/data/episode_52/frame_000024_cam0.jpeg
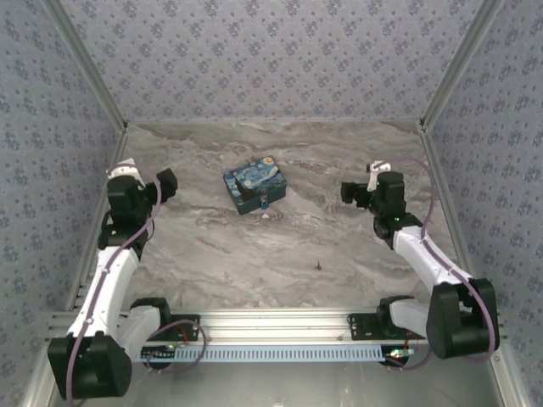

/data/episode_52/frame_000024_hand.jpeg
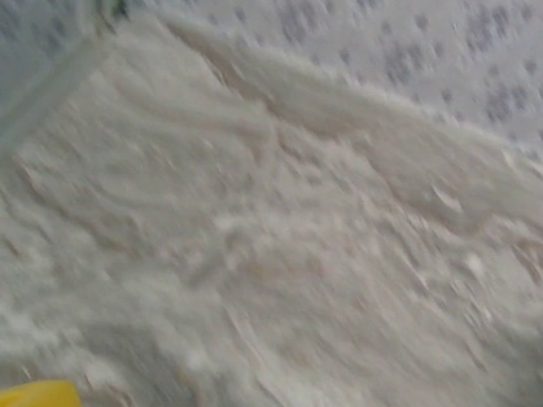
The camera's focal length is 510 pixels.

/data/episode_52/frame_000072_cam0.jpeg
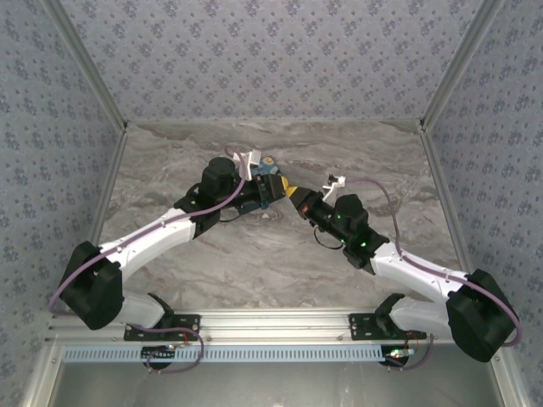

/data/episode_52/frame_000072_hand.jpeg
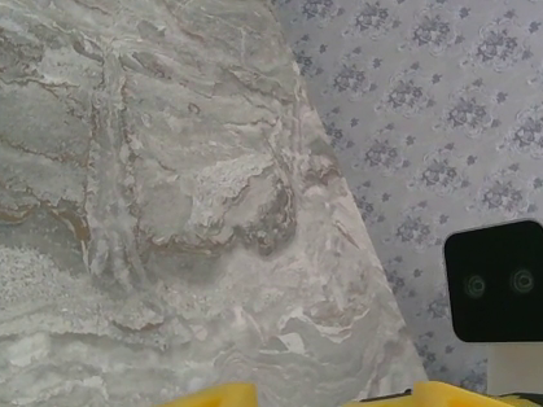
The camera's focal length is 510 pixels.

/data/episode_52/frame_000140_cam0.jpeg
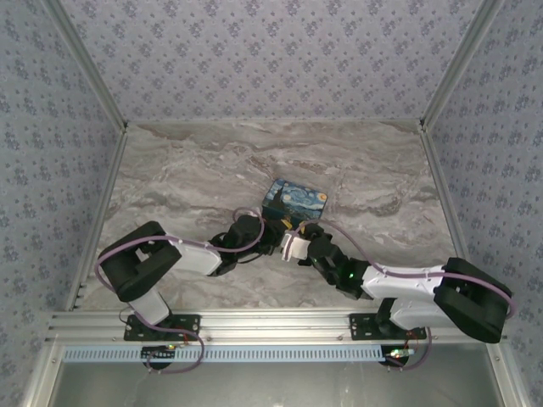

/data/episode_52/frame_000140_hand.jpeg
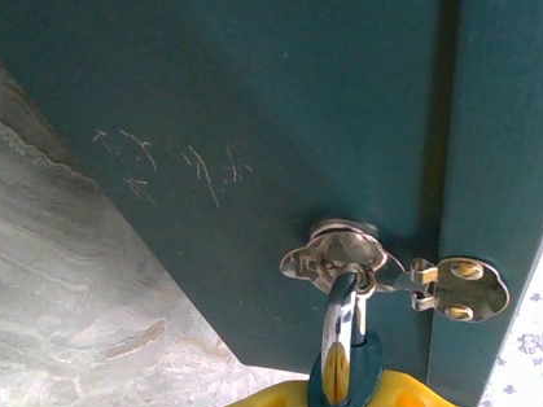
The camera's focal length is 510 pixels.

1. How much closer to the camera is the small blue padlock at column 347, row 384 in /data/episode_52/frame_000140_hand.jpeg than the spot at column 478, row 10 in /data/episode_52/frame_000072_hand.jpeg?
536 millimeters
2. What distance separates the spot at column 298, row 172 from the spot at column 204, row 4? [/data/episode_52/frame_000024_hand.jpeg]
230 millimeters
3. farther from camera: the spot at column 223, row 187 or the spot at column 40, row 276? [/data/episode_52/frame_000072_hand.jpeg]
the spot at column 223, row 187
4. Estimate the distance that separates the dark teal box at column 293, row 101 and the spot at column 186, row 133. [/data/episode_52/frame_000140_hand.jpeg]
20 millimeters
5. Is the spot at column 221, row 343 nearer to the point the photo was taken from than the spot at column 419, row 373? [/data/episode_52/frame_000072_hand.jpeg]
yes
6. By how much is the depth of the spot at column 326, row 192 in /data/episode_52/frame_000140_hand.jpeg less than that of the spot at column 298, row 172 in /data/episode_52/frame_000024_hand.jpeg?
357 millimeters
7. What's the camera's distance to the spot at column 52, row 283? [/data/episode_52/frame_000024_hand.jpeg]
331 millimeters
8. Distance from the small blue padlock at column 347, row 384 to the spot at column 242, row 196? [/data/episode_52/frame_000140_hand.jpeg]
35 millimeters
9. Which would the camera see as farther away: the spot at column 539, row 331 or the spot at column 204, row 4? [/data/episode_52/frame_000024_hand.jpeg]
the spot at column 204, row 4
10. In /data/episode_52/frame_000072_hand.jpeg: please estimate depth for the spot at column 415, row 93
670 millimeters
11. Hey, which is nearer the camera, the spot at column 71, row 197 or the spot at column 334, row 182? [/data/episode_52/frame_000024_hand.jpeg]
the spot at column 71, row 197
